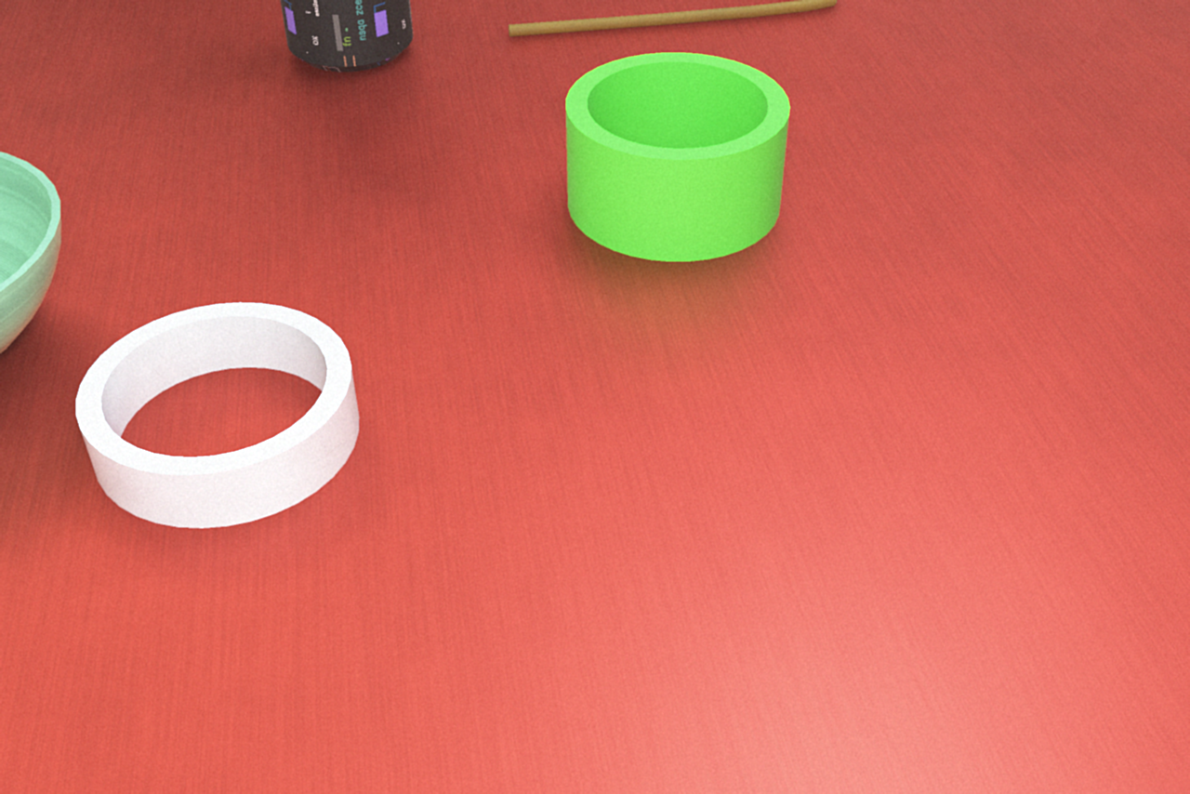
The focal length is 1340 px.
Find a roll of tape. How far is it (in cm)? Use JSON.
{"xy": [676, 183], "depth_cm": 53.2}
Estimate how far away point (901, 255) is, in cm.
55.8
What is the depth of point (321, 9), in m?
0.66
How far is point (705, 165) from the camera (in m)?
0.53
